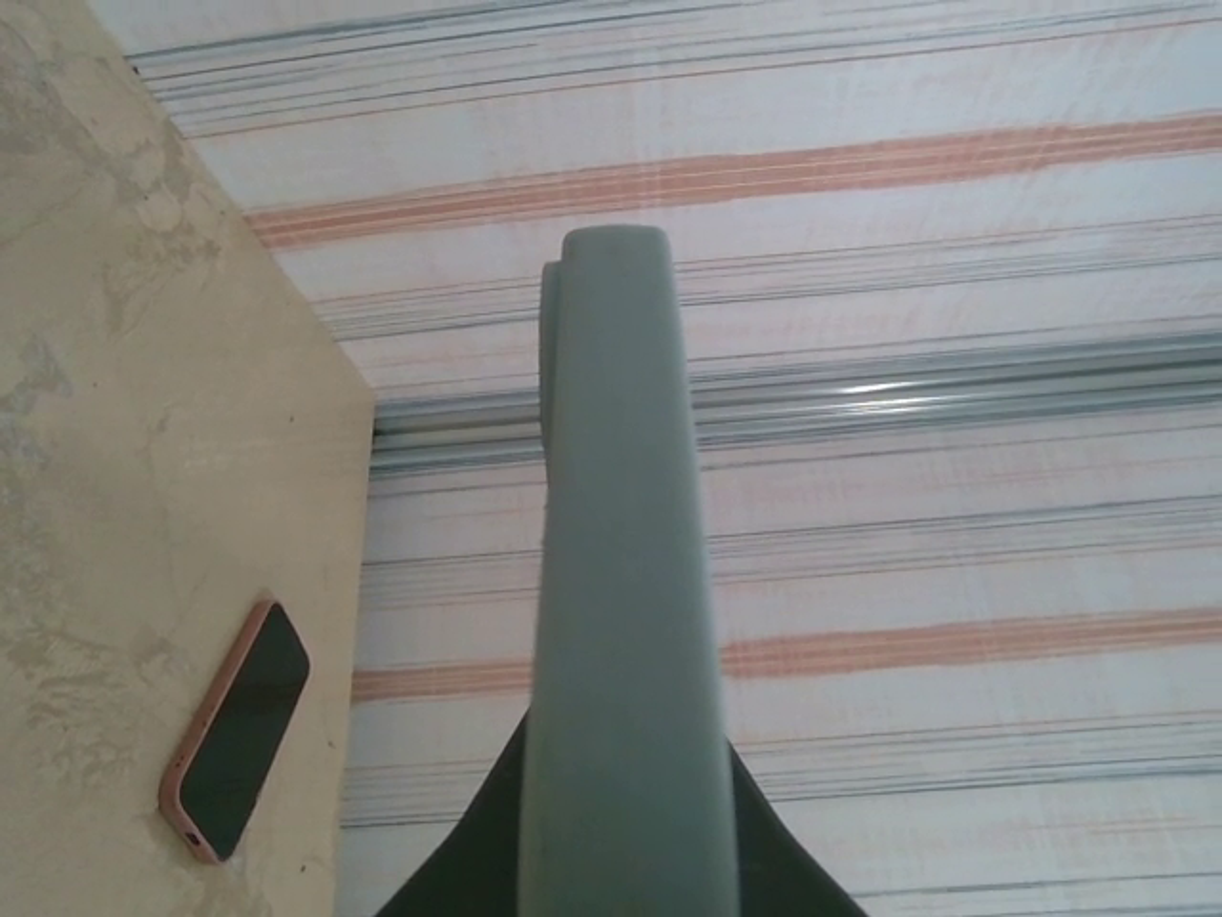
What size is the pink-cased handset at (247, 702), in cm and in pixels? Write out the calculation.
Physical span ≈ 14.8 cm
Endpoints: (185, 843), (286, 614)
Apparent span = √((286 − 185)² + (843 − 614)²) = 250 px
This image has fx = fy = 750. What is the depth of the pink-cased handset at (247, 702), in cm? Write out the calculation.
Distance = focal length × physical span ÷ apparent span = 750 × 14.8 ÷ 250 = 44.4 cm
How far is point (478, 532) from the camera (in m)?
0.75
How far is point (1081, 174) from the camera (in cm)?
52.9
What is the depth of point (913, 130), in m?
0.49
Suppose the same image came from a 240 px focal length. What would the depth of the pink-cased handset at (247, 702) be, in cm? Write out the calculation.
Distance = focal length × physical span ÷ apparent span = 240 × 14.8 ÷ 250 = 14.2 cm
